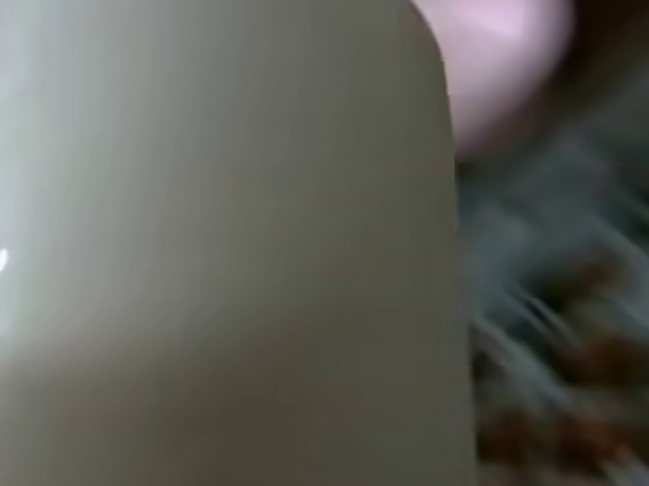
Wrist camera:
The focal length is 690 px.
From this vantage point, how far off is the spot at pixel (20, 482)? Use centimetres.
Roughly 5.4cm
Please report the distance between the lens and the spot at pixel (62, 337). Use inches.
Roughly 2.3in
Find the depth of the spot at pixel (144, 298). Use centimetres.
Roughly 5.9cm
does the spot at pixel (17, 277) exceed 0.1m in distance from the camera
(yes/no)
No
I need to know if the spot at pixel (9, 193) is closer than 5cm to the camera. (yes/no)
No
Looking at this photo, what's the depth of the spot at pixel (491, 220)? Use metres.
Roughly 0.307m
